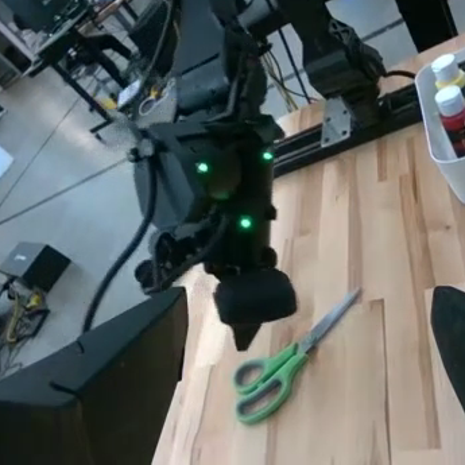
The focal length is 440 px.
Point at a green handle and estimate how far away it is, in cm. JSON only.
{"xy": [260, 402], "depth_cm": 47.8}
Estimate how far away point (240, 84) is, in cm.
34.9
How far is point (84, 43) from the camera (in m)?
4.249
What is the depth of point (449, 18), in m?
0.885
